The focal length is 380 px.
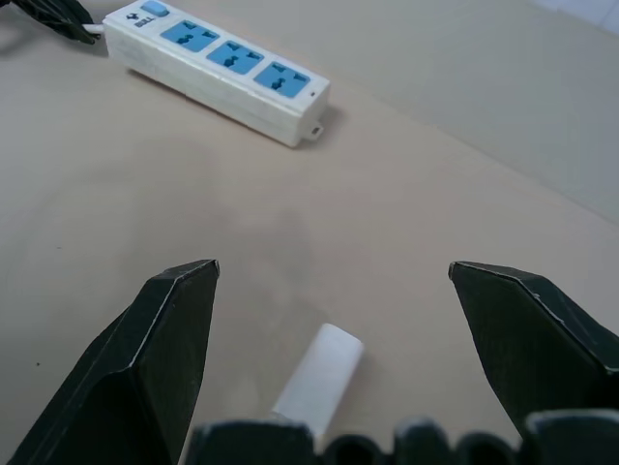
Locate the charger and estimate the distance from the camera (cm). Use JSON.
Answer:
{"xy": [319, 381], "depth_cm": 19.6}

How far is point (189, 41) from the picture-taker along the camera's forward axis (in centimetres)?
30.0

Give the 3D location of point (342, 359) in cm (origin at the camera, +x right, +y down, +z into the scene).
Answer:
(2.1, 6.8, 20.3)

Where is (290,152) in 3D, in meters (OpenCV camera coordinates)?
(-0.011, -0.063, 0.306)

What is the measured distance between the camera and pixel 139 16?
304 mm

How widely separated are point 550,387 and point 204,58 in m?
0.300

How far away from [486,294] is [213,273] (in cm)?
6.6

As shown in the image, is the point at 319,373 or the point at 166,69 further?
the point at 166,69

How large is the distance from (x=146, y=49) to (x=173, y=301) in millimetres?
289

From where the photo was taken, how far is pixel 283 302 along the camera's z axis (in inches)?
9.10

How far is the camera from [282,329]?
0.724ft

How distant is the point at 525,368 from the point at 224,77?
0.277 metres

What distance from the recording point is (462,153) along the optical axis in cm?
35.3

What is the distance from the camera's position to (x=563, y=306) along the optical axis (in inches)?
2.66

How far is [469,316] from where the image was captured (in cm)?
9.4

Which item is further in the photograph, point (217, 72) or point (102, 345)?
point (217, 72)

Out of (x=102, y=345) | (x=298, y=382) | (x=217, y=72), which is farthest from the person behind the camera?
(x=217, y=72)

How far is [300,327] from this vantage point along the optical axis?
0.729 feet
